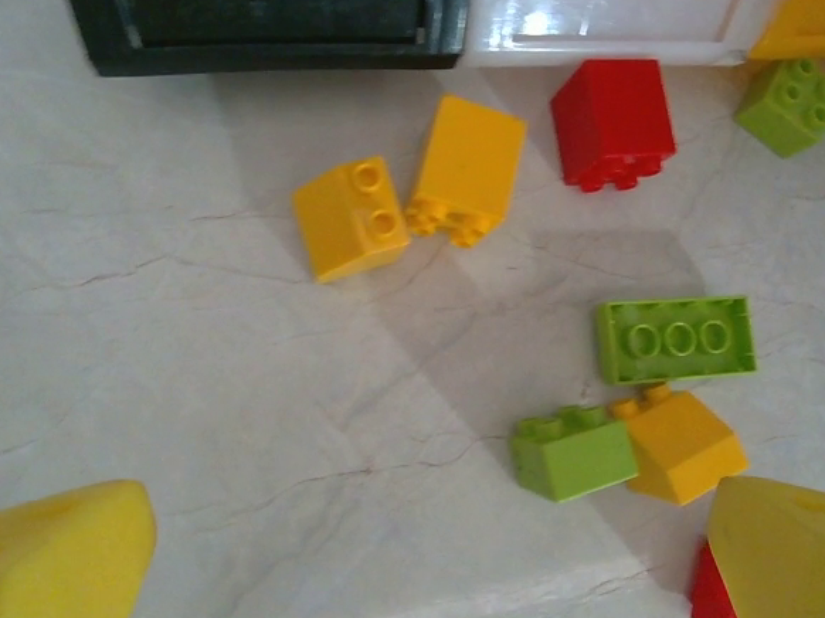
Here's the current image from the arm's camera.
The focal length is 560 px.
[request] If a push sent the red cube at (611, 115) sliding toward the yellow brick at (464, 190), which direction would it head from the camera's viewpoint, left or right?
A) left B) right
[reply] A
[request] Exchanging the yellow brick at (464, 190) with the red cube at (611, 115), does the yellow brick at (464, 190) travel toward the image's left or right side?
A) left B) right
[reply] B
